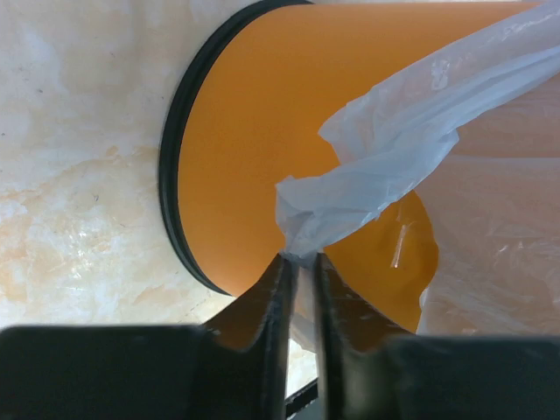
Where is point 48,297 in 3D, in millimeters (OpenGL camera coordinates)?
(-120, -45, -201)

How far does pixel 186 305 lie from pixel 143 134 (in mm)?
127

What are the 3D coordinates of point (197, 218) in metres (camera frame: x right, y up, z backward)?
(-0.047, -0.005, -0.222)

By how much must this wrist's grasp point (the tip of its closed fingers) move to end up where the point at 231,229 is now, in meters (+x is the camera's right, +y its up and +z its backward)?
(-0.034, 0.009, -0.054)

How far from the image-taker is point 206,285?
279mm

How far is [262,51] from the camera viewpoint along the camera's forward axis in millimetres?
201

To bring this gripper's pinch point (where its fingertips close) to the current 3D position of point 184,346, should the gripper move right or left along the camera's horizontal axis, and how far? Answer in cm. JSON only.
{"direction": "left", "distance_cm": 1.8}

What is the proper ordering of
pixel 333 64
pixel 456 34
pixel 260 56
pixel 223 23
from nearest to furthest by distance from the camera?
pixel 456 34
pixel 333 64
pixel 260 56
pixel 223 23

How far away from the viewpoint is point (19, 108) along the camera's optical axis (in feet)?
0.551

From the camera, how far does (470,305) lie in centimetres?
11.6

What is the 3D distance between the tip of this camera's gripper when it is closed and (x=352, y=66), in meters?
0.086

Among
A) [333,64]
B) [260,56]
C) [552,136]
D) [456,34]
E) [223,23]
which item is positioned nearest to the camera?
[552,136]

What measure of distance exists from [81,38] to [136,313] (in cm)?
16.0

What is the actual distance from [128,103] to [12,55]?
52mm

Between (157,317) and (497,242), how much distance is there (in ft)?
0.713

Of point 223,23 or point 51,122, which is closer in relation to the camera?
point 51,122

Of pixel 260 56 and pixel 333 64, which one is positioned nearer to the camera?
pixel 333 64

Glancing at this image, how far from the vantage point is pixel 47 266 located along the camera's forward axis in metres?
0.196

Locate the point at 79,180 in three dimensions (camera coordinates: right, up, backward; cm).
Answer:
(-10.1, 1.5, -19.5)

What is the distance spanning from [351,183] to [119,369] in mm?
99

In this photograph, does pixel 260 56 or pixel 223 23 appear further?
pixel 223 23

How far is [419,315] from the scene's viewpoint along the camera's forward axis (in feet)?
0.420

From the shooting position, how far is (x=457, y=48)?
0.348 ft

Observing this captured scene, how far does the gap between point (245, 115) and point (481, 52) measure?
11.4 cm

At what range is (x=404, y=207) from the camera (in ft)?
0.410

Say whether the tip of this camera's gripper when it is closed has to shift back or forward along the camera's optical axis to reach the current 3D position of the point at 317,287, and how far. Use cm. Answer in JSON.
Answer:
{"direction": "back", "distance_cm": 2.6}

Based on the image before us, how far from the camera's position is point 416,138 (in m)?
0.112
